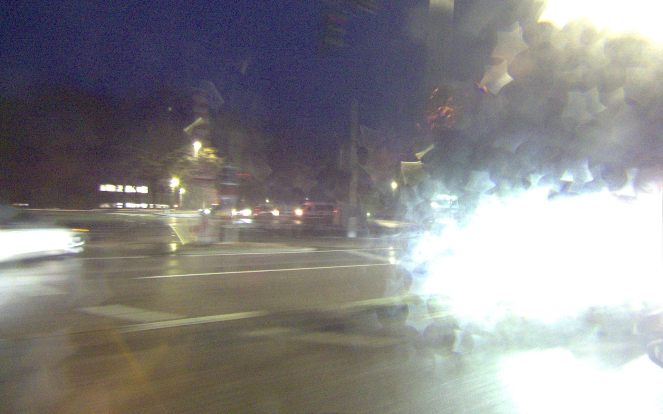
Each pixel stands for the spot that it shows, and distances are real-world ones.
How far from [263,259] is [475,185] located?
129ft

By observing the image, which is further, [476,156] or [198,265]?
[476,156]

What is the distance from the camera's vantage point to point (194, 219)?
12.2m

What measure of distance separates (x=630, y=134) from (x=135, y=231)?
19.9m

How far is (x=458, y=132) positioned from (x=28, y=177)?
49.4m

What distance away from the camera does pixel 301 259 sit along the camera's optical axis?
32.1ft

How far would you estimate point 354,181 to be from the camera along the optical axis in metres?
20.0

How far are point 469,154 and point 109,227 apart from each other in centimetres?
3860

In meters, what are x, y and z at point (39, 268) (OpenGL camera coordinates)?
(-6.48, -1.26, -7.47)

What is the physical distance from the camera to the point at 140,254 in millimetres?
9792

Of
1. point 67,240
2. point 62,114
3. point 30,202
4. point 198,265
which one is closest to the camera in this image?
point 67,240

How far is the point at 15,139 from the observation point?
49.3 m

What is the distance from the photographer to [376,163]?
19.8 meters

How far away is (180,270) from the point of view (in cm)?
1177

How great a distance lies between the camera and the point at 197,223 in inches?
479

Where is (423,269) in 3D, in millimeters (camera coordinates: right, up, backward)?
(1303, -846, -4950)

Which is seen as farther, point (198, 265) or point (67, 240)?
point (198, 265)

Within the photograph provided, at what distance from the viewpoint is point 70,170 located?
4119 cm

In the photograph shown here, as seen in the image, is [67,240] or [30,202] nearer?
[67,240]

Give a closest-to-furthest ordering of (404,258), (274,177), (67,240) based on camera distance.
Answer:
(404,258) < (67,240) < (274,177)

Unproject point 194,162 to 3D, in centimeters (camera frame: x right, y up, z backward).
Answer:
(-498, 160, -1210)

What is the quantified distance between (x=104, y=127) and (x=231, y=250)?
4569cm

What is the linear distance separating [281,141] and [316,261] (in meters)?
48.2
